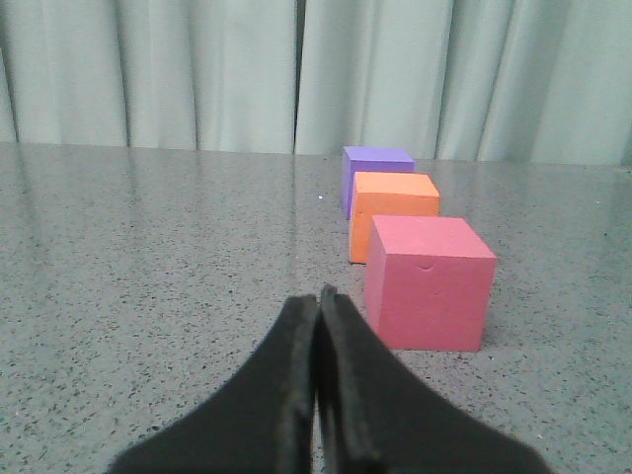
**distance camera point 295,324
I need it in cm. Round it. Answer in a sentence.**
Relative to the camera, point 295,324 sits at a depth of 10 centimetres.

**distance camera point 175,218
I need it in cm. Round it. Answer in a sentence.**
Relative to the camera, point 175,218 sits at a depth of 45 centimetres.

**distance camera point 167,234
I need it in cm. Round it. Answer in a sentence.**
Relative to the camera, point 167,234 sits at a depth of 42 centimetres.

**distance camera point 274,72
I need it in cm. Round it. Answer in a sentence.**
Relative to the camera, point 274,72 sits at a depth of 65 centimetres.

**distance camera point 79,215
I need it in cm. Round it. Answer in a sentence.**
Relative to the camera, point 79,215 sits at a depth of 45 centimetres.

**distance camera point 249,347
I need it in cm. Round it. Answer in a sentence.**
Relative to the camera, point 249,347 sits at a depth of 28 centimetres.

